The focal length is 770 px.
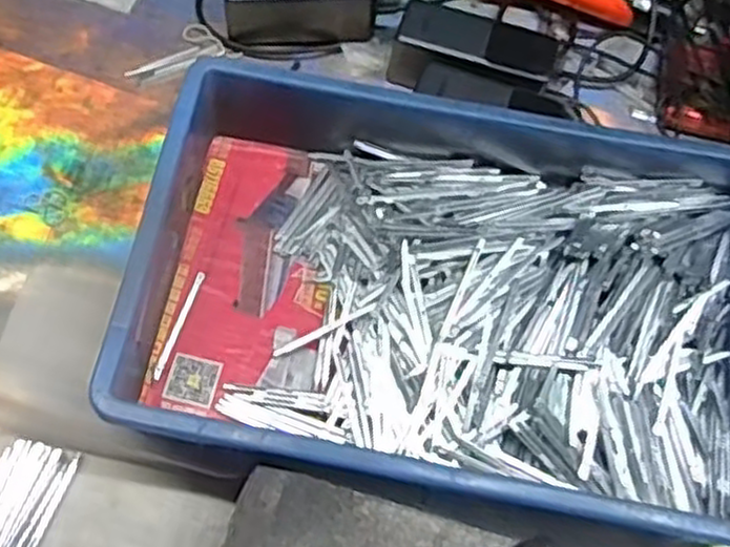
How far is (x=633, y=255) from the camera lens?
1.909 ft

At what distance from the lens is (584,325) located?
0.554 meters

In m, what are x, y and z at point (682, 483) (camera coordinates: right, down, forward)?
(0.205, 0.141, 0.532)

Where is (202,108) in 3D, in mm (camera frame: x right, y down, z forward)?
(-122, -119, 566)

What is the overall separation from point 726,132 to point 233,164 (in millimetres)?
400

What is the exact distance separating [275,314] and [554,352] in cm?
19.5

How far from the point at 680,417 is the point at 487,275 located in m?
0.159

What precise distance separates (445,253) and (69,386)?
282mm

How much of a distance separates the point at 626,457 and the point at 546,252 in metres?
0.151

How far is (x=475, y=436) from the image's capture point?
0.514 m

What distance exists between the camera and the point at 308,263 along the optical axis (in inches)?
23.13

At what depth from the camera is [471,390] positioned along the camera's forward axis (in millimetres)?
525

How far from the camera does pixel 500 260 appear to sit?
0.568m

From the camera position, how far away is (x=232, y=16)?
680 mm

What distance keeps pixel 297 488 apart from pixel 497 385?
0.526ft

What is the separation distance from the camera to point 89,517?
0.474 meters

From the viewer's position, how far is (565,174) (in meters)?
0.631

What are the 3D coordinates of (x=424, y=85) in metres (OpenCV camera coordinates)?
(0.044, -0.147, 0.641)
